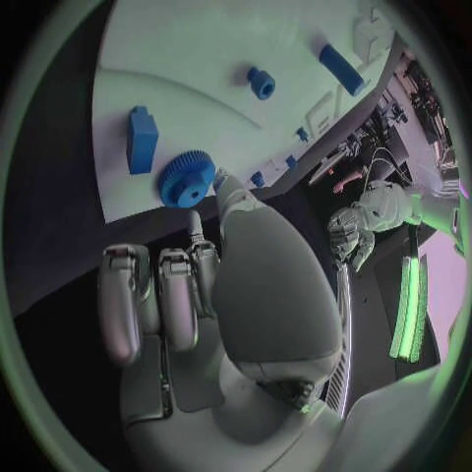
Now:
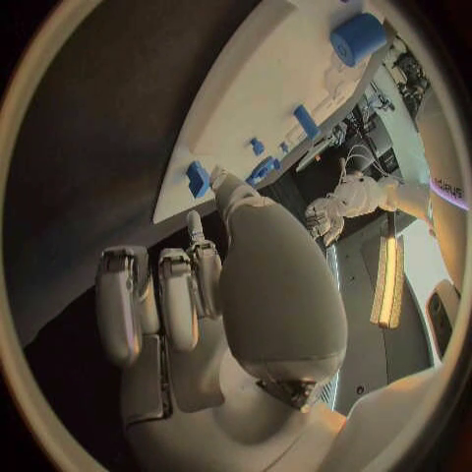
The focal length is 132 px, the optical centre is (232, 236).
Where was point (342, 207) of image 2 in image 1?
[372, 219]
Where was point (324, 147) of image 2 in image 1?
[338, 160]
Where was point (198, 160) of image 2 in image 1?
[151, 109]
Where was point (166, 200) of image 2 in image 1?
[116, 185]
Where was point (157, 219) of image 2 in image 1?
[114, 217]
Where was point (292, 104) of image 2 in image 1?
[317, 34]
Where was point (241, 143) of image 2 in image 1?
[231, 74]
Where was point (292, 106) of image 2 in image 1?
[317, 39]
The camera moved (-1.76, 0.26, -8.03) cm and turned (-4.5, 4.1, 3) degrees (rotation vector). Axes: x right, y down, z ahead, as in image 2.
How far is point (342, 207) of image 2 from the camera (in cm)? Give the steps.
Same point in image 1: (372, 219)
Lens distortion: too large to triangulate
Estimated depth ≈ 29.8 cm
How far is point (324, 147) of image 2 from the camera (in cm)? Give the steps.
Same point in image 1: (338, 160)
Lens distortion: too large to triangulate
Estimated depth ≈ 124.6 cm
